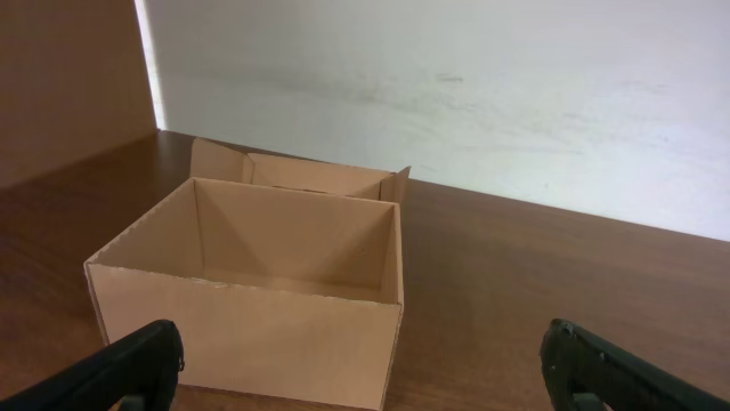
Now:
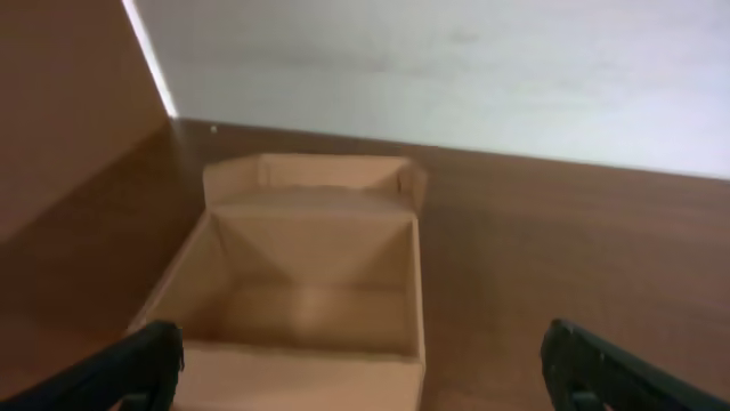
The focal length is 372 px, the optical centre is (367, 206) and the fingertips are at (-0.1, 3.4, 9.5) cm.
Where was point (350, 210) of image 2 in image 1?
[334, 194]
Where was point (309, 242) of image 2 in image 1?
[289, 222]
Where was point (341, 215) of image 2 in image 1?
[325, 195]
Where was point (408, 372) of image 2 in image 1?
[387, 313]
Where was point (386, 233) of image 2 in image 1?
[366, 220]
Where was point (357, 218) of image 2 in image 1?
[340, 200]
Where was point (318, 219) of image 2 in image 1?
[302, 197]
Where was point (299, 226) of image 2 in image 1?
[281, 202]
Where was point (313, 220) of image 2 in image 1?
[296, 197]
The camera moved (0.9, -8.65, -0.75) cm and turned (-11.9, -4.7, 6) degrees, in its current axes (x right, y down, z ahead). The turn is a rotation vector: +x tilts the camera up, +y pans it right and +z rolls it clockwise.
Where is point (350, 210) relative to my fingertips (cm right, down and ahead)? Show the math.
Same point in image 1: (334, 194)
Lens distortion: small
Corrected for the turn = (334, 194) rotated by (11.9, 4.7, -6) degrees = (359, 117)
Disparity in y = 117 - 210 = -93 px
Pixels from centre = 117 - 206 = -89 px
Depth = (focal length * move down - pixels from centre * move ahead) / disparity = (372 * (-8.65) - (-89) * (-0.75)) / (-93) = (-3217.8 - 66.75) / (-93) = -3284.55 / (-93) = 35.3 cm
Right of the camera = (x - centre x) * depth / focal length = (350 - 367) * 35.3 / 372 = -1.6 cm
Down from the camera = (y - centre y) * depth / focal length = (210 - 206) * 35.3 / 372 = 0.4 cm
From the fingertips = (right, down, depth) - fingertips = (-1.6, 0.4, 35.3) - (-0.1, 3.4, 9.5) = (-1.5, -3.0, 25.8) cm
If I closed now, would that point be between the fingertips? no
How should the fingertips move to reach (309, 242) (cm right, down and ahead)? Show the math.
Same point in image 1: (289, 222)
Lens distortion: small
Corrected for the turn = (289, 222) rotated by (11.9, 4.7, -6) degrees = (318, 151)
Disparity in y = 151 - 242 = -91 px
Pixels from centre = 151 - 206 = -55 px
Depth = (focal length * move down - pixels from centre * move ahead) / disparity = (372 * (-8.65) - (-55) * (-0.75)) / (-91) = (-3217.8 - 41.25) / (-91) = -3259.05 / (-91) = 35.8 cm
Right of the camera = (x - centre x) * depth / focal length = (309 - 367) * 35.8 / 372 = -5.6 cm
Down from the camera = (y - centre y) * depth / focal length = (242 - 206) * 35.8 / 372 = 3.5 cm
From the fingertips = (right, down, depth) - fingertips = (-5.6, 3.5, 35.8) - (-0.1, 3.4, 9.5) = (-5.5, 0.1, 26.3) cm
If I closed now, would that point be between the fingertips? no
